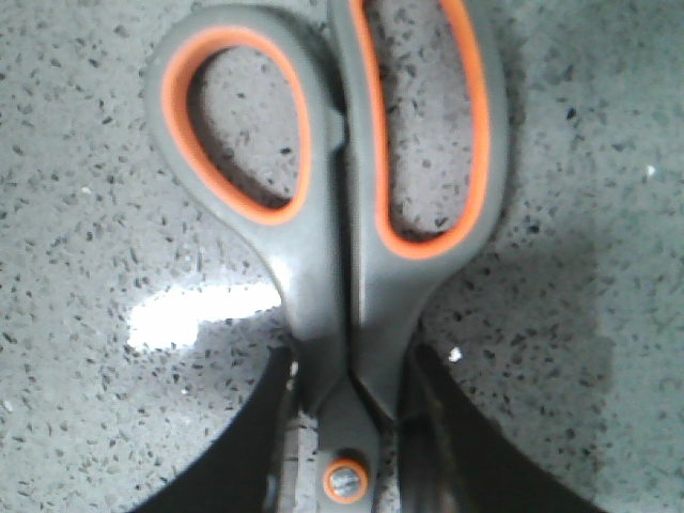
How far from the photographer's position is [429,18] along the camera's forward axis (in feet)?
0.35

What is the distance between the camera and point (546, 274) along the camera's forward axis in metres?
0.12

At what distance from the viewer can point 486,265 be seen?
0.384ft

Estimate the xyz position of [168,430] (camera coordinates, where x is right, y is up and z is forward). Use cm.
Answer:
(-4.3, -4.4, 12.7)

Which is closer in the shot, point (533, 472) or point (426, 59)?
point (533, 472)

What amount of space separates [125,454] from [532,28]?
5.32 inches

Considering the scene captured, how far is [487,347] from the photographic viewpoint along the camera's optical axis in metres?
0.12

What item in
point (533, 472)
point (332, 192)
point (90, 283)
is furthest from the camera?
point (90, 283)

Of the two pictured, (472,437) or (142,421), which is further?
(142,421)

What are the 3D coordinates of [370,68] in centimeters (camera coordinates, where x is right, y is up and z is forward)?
(0.5, 3.4, 10.1)

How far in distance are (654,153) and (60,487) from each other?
159 mm

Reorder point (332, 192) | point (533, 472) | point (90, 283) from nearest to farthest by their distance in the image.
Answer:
1. point (533, 472)
2. point (332, 192)
3. point (90, 283)

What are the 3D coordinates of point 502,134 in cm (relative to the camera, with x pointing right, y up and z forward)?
(3.1, 2.2, 10.3)

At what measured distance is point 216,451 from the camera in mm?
76

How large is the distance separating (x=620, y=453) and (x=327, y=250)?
8.2 cm

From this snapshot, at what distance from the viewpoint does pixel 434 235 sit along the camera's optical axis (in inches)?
4.41

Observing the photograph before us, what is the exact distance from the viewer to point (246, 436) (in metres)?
0.08

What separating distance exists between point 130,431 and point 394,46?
10.8 cm

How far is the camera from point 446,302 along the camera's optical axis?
119mm

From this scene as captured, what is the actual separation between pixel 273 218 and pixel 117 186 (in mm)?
42

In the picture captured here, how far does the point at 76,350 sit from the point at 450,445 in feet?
0.31

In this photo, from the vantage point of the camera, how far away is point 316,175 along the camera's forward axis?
10.3 centimetres

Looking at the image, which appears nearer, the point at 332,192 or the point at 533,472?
the point at 533,472
